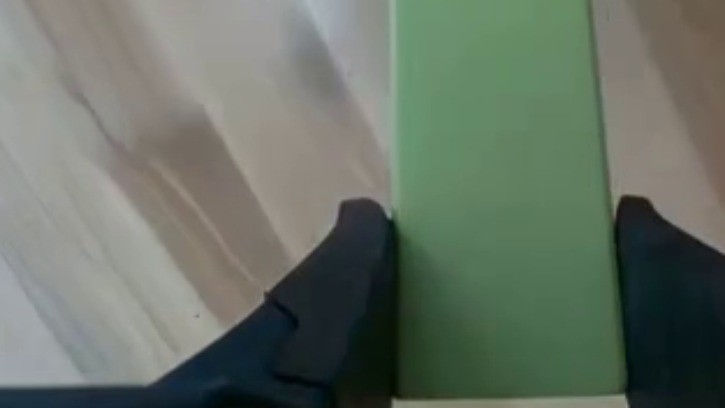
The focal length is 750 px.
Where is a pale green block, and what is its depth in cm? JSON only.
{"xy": [510, 321], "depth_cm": 9.5}
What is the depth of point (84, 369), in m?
0.251
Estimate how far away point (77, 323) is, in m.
0.248
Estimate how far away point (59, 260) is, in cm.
24.3
